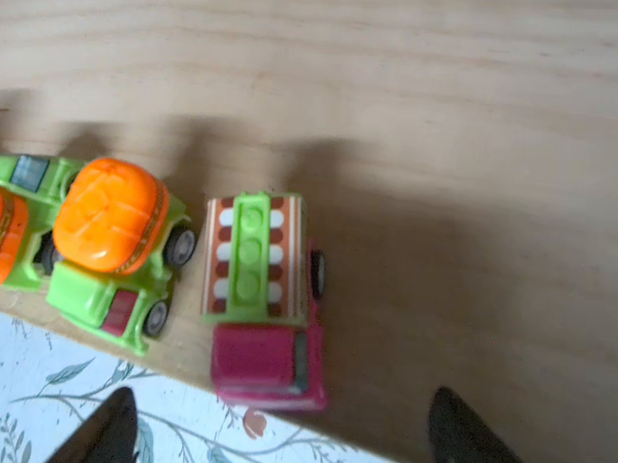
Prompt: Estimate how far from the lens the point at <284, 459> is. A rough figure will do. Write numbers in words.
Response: Seven inches

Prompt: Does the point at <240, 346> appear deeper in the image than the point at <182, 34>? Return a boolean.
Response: False

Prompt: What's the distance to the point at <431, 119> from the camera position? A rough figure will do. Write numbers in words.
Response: Five inches

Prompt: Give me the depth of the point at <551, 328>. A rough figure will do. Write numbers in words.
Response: Four inches

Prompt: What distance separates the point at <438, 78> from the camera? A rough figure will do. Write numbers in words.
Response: Five inches

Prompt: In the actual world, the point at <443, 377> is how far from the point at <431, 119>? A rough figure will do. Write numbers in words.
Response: Three inches

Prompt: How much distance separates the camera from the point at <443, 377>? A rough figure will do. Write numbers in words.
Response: Four inches

